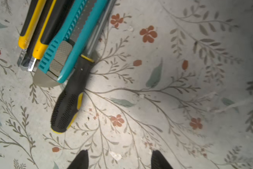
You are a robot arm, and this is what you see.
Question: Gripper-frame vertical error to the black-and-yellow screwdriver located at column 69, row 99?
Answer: Up by 0.014 meters

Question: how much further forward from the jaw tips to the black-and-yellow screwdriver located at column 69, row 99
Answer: Around 0.052 meters

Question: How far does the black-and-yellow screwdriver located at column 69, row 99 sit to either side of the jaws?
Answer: Left by 0.050 meters

